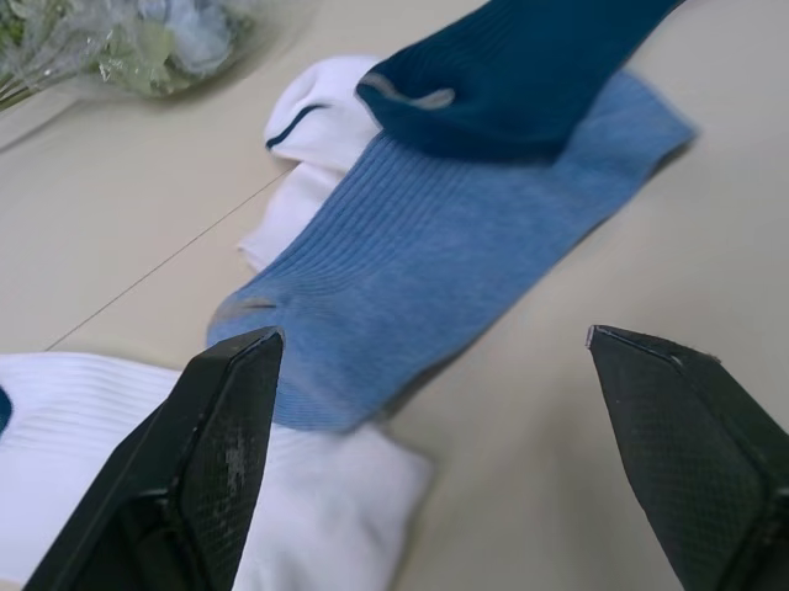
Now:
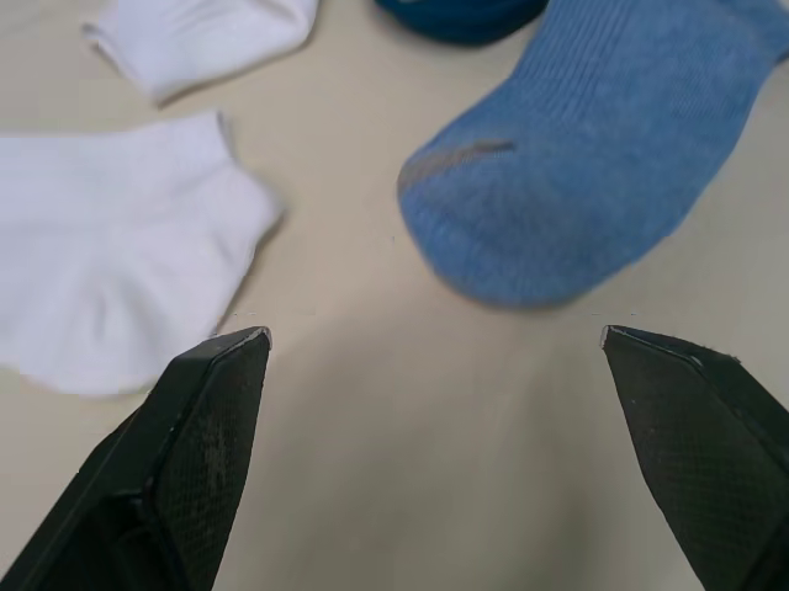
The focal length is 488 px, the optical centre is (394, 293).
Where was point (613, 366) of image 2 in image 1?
on the gripper
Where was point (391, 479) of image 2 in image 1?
out of view
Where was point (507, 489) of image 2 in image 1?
out of view
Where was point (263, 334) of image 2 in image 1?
on the gripper
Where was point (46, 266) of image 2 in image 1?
hidden
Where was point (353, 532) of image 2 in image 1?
out of view
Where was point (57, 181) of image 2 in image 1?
hidden
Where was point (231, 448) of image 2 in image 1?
on the gripper
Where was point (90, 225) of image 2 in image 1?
hidden
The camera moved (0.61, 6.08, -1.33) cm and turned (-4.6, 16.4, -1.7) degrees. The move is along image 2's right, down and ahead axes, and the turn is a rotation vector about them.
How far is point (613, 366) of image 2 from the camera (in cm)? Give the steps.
In image 1: it moves with the camera, so can't triangulate
Depth ≈ 9.5 cm
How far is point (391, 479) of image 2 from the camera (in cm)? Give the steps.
In image 1: out of view, so can't triangulate
Depth ≈ 11.4 cm
